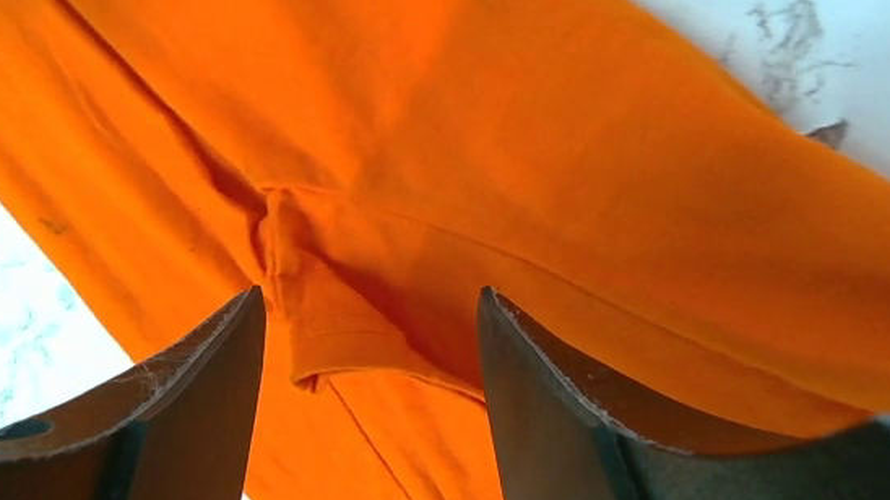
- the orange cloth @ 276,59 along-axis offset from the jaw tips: 0.084 m
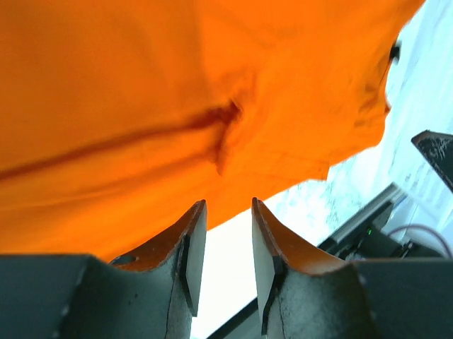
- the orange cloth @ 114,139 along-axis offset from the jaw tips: 0.027 m
